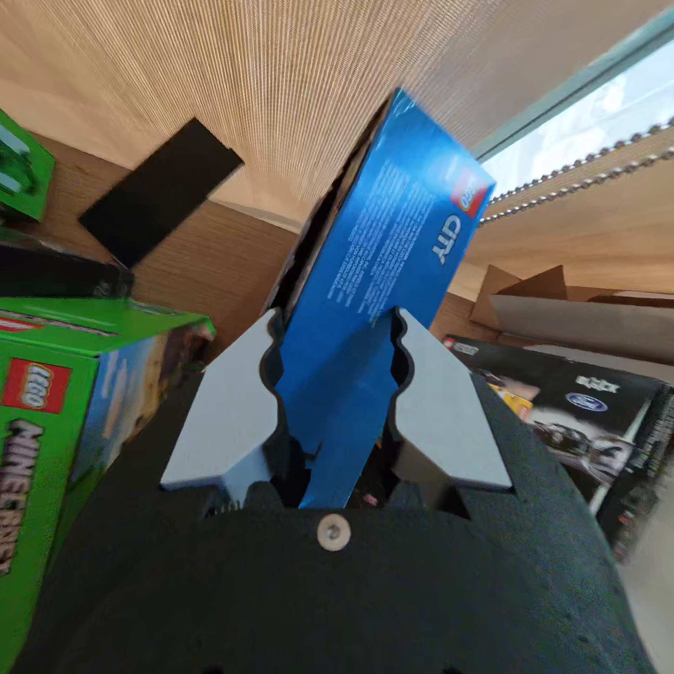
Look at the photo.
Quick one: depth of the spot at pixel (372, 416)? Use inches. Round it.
~6 in

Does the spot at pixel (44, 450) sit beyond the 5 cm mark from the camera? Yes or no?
yes

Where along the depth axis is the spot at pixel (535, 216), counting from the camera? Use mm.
~274 mm

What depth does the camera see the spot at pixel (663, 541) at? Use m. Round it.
~0.30 m

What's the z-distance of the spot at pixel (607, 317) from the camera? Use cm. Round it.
~33 cm

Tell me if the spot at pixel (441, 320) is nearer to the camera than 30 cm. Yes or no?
no

